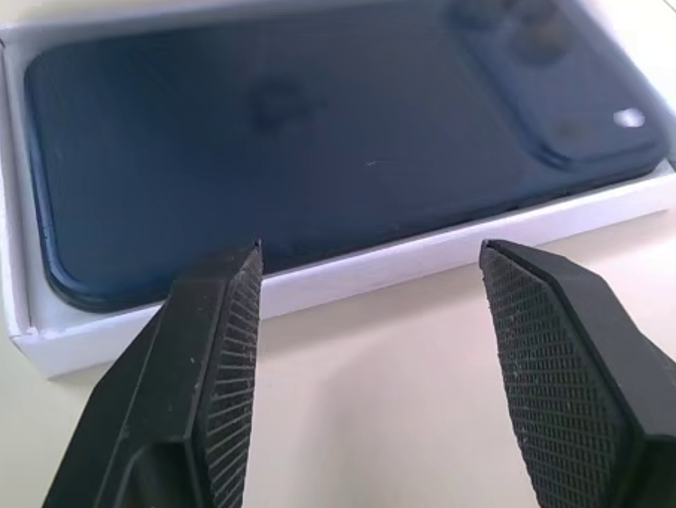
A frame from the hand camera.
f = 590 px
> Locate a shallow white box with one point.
(5, 213)
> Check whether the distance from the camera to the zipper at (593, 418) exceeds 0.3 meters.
This photo doesn't show any zipper.
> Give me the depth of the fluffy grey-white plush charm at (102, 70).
I can't find the fluffy grey-white plush charm in this picture.
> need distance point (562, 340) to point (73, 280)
They're about 0.100 meters apart.
